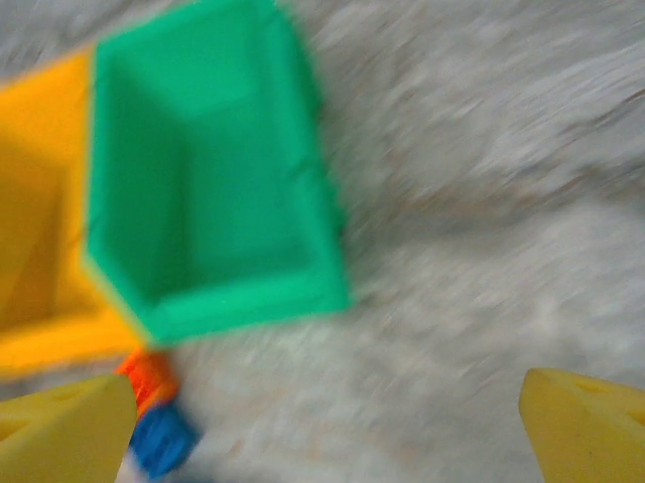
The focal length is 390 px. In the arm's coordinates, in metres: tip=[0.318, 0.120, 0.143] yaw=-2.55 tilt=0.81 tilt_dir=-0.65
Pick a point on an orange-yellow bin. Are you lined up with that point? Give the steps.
Orange-yellow bin: at (43, 261)
Spot straight below the gripper: (405, 376)
Offset right in the image ~ -0.258 m
Offset up in the image ~ 0.084 m
Image right, in the arm's axes = (cos(yaw), sin(yaw)) = (cos(-2.55), sin(-2.55)) = (-0.830, -0.558)
Image up, in the arm's axes = (-sin(yaw), cos(yaw)) = (0.558, -0.830)
Move = offset right * image right + offset up * image up = -0.258 * (-0.830, -0.558) + 0.084 * (0.558, -0.830) = (0.261, 0.074) m
Target = tip + move = (0.318, 0.120) + (0.261, 0.074) = (0.579, 0.194) m
Distance to move = sqrt(0.261**2 + 0.074**2) = 0.271 m
Lined up (within 0.02 m)? 0.271 >= 0.02, so no
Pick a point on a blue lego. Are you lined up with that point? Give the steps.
Blue lego: at (164, 440)
Spot straight below the gripper: (405, 376)
Offset right in the image ~ -0.135 m
Offset up in the image ~ -0.033 m
Image right, in the arm's axes = (cos(yaw), sin(yaw)) = (cos(-2.55), sin(-2.55)) = (-0.830, -0.558)
Image up, in the arm's axes = (-sin(yaw), cos(yaw)) = (0.558, -0.830)
Move = offset right * image right + offset up * image up = -0.135 * (-0.830, -0.558) + (-0.033) * (0.558, -0.830) = (0.094, 0.103) m
Target = tip + move = (0.318, 0.120) + (0.094, 0.103) = (0.412, 0.223) m
Distance to move = sqrt(0.094**2 + 0.103**2) = 0.139 m
Lined up (within 0.02 m)? 0.139 >= 0.02, so no
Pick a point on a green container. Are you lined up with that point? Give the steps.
Green container: at (216, 215)
Spot straight below the gripper: (405, 376)
Offset right in the image ~ -0.118 m
Offset up in the image ~ 0.106 m
Image right, in the arm's axes = (cos(yaw), sin(yaw)) = (cos(-2.55), sin(-2.55)) = (-0.830, -0.558)
Image up, in the arm's axes = (-sin(yaw), cos(yaw)) = (0.558, -0.830)
Move = offset right * image right + offset up * image up = -0.118 * (-0.830, -0.558) + 0.106 * (0.558, -0.830) = (0.157, -0.022) m
Target = tip + move = (0.318, 0.120) + (0.157, -0.022) = (0.475, 0.098) m
Distance to move = sqrt(0.157**2 + (-0.022)**2) = 0.159 m
Lined up (within 0.02 m)? 0.159 >= 0.02, so no
